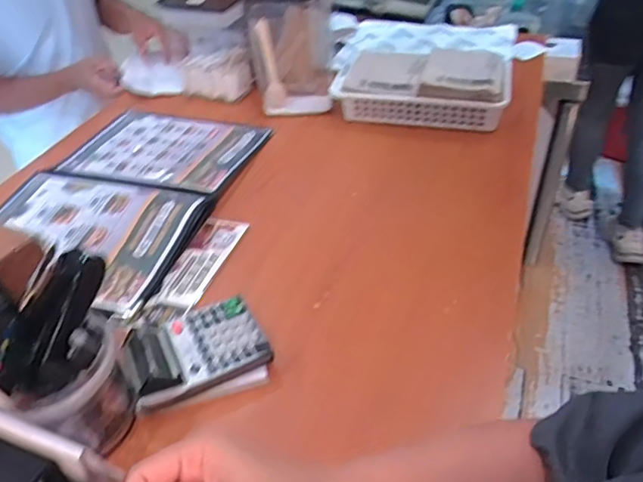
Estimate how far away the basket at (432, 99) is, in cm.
97.8
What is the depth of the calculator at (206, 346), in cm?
55.9
